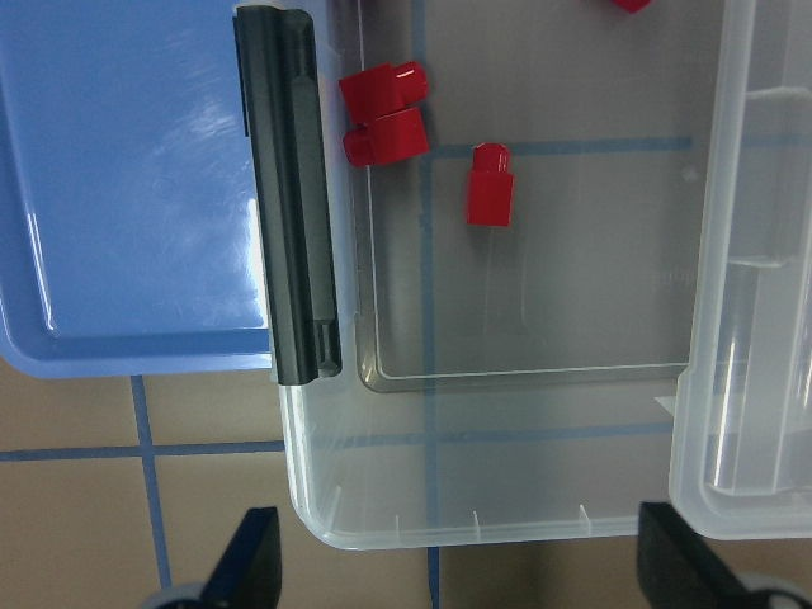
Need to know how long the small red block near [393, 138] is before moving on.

Approx. 5.8 centimetres

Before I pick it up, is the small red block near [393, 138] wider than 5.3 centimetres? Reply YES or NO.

NO

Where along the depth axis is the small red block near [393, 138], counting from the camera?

Approx. 41.7 centimetres

